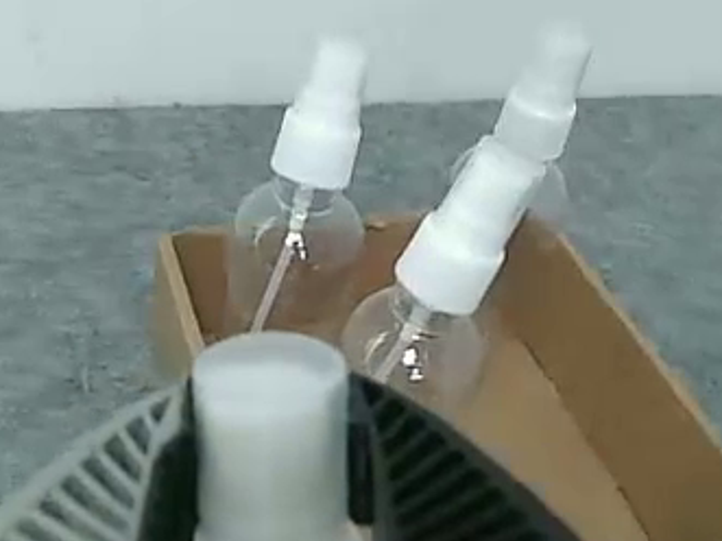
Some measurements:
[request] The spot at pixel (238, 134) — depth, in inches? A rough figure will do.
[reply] It's about 17 in away.
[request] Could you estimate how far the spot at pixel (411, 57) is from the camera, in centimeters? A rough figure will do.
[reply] I'd estimate 50 cm.
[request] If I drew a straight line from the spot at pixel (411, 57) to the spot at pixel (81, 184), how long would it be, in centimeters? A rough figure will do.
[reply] Straight line: 19 cm.
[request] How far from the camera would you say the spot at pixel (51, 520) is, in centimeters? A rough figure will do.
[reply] Around 10 cm.
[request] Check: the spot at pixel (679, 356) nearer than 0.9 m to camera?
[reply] yes
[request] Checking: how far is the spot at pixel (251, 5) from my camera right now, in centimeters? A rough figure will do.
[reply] Depth: 46 cm.
